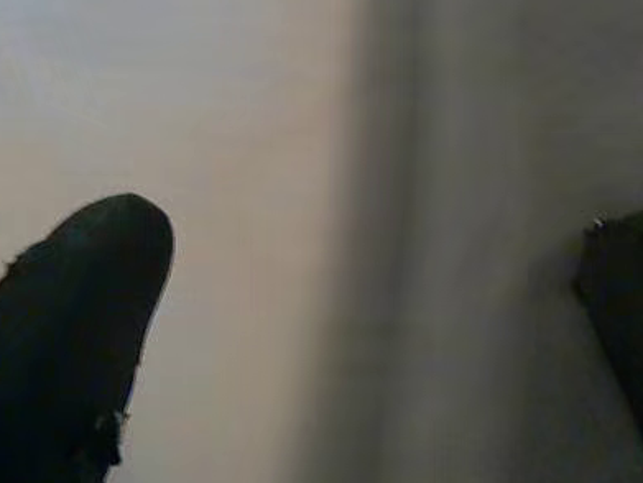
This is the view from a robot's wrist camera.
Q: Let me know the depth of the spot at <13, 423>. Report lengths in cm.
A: 6.2 cm.
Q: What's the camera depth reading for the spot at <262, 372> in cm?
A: 19.4 cm.
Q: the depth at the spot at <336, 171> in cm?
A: 23.2 cm.
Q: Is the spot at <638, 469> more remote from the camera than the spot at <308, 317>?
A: No.
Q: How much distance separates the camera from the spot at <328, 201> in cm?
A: 22.6 cm.
